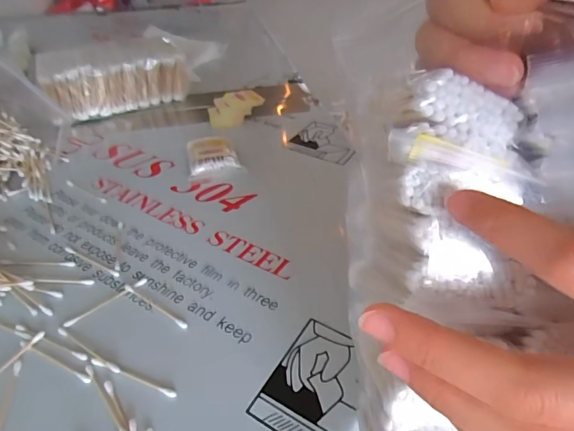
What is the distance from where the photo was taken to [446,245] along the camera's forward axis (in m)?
0.169

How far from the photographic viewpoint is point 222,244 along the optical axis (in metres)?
0.413

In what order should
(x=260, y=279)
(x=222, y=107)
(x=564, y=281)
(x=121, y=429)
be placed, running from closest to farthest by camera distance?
(x=564, y=281) < (x=121, y=429) < (x=260, y=279) < (x=222, y=107)

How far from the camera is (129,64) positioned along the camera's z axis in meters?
0.631

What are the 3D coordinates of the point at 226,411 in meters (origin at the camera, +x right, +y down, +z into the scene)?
(-0.039, 0.128, 0.280)

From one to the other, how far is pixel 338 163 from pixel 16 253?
1.177 feet

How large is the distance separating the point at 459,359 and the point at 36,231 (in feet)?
1.436

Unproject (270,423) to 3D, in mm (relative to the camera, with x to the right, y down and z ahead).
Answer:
(-10, 133, 274)

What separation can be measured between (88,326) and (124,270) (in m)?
0.064

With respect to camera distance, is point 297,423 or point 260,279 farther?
point 260,279

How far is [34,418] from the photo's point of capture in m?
0.278

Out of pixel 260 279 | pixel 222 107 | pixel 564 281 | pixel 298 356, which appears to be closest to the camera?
pixel 564 281

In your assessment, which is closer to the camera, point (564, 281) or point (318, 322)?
point (564, 281)

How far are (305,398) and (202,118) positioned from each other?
1.683 feet

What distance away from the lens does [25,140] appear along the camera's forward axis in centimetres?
51.7

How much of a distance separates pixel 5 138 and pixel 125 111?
0.191 meters

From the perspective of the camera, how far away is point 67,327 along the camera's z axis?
33.5cm

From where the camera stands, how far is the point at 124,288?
0.366 metres

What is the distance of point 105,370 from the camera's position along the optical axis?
302 millimetres

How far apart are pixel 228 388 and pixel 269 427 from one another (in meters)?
0.039

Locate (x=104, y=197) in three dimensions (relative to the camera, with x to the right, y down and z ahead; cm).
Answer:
(-20.4, -2.1, 47.9)

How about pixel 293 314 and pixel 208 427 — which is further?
pixel 293 314

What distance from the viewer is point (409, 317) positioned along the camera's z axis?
0.139m
